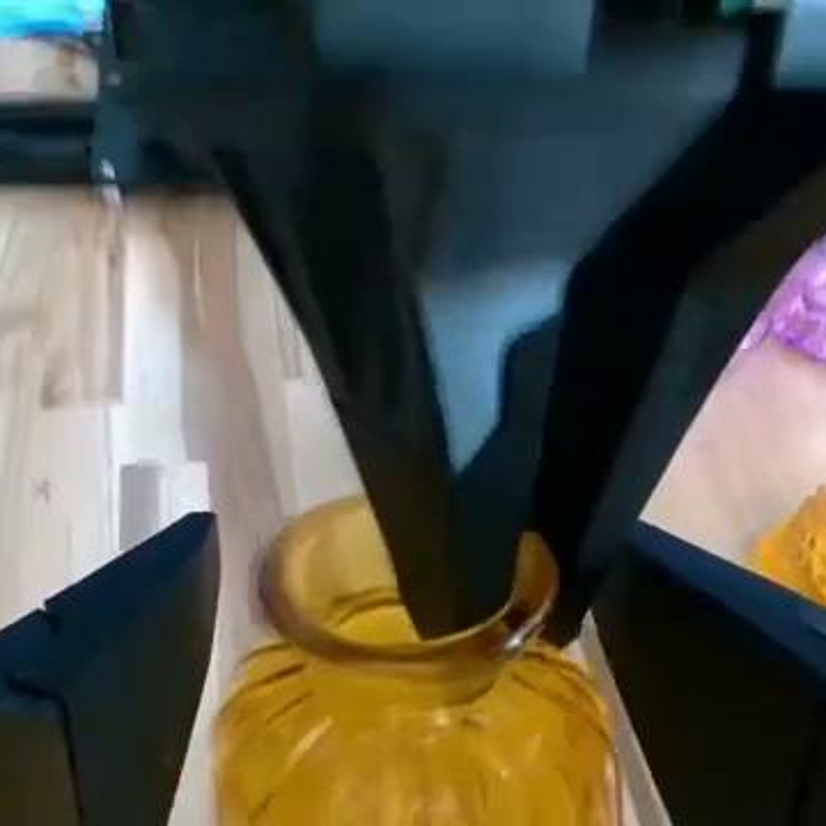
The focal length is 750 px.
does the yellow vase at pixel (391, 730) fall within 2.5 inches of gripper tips Yep
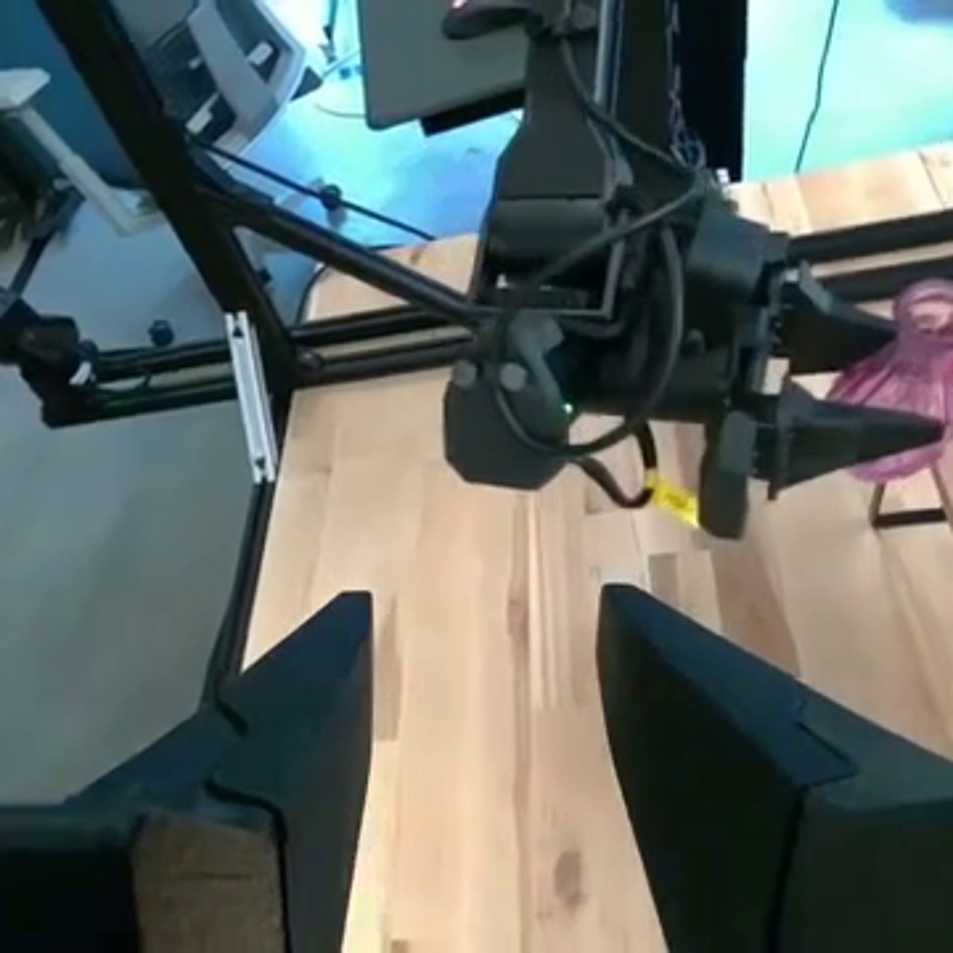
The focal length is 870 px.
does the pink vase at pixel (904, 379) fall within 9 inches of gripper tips Nope
